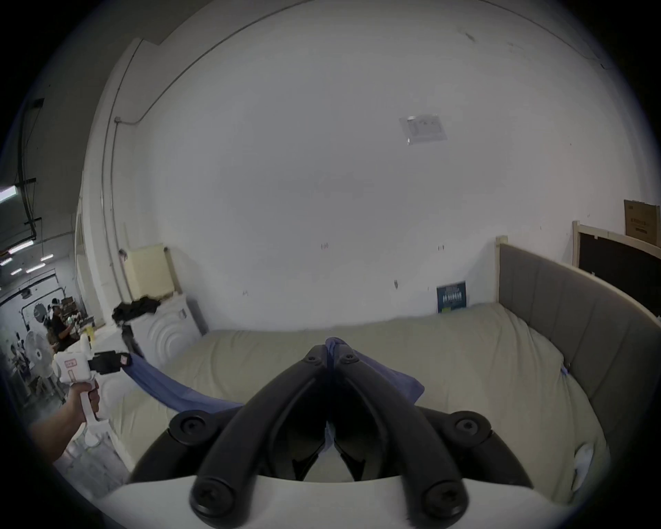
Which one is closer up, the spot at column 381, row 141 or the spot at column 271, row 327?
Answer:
spot at column 381, row 141
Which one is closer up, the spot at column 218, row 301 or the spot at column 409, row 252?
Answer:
spot at column 409, row 252
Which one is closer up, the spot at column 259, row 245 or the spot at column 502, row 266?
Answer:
spot at column 502, row 266
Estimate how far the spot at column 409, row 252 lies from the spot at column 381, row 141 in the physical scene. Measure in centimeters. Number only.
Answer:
60.6
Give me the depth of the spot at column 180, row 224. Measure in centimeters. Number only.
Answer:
122.8
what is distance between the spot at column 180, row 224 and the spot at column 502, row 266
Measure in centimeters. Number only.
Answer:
208.0
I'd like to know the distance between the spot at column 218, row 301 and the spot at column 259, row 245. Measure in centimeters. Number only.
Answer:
60.3
